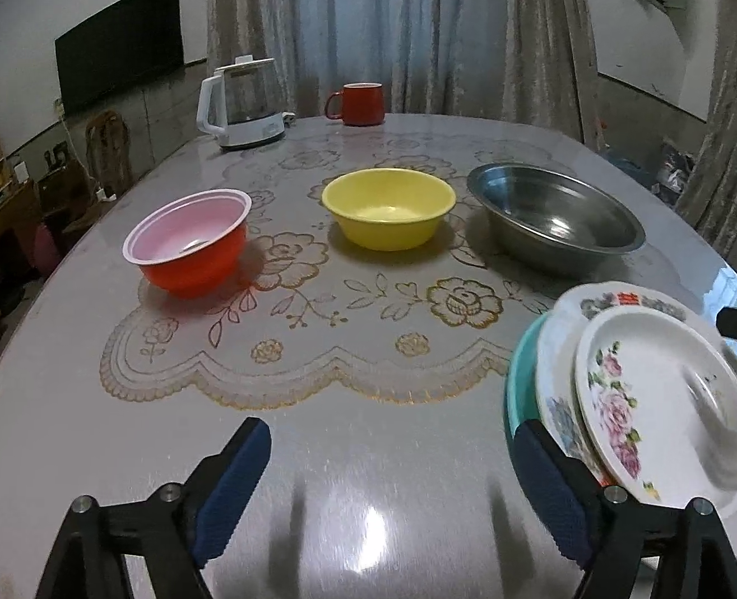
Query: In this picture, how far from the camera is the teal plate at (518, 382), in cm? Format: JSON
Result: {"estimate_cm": 17.7}
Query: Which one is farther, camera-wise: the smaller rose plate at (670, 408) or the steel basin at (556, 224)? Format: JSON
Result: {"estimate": "steel basin"}
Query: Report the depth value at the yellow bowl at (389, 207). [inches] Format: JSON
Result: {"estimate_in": 13.5}
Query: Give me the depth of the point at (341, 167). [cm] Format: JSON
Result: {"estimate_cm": 45.4}
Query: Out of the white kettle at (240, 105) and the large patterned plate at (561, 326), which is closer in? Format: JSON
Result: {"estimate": "large patterned plate"}
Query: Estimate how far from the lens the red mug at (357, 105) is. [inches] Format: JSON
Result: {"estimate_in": 24.1}
